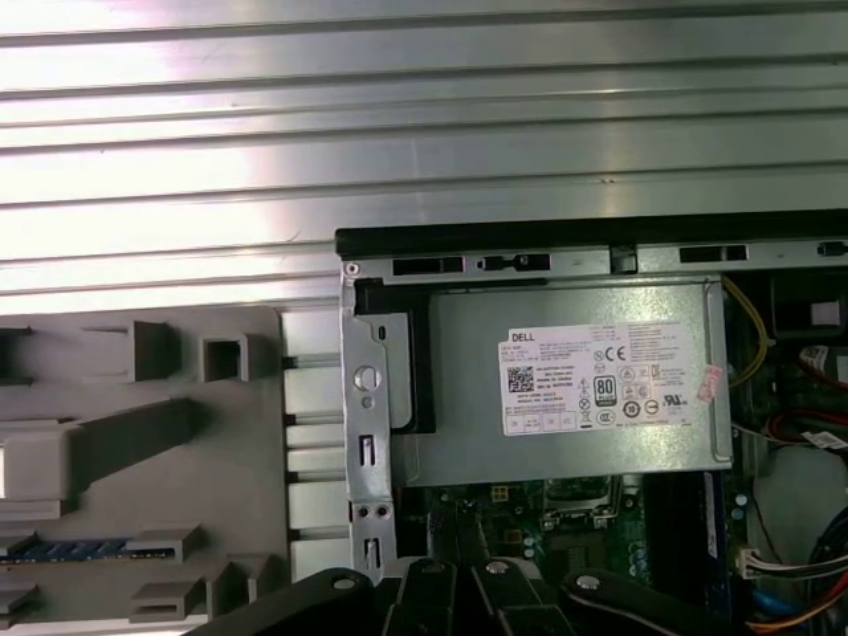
Does a 3 centimetres opening suffice to grasp the white label at 587,376 across its width? (yes/no) -> No
How long is the white label at 587,376 from one end to the other? Tell me briefly. -> Best guess, 7.7 centimetres.
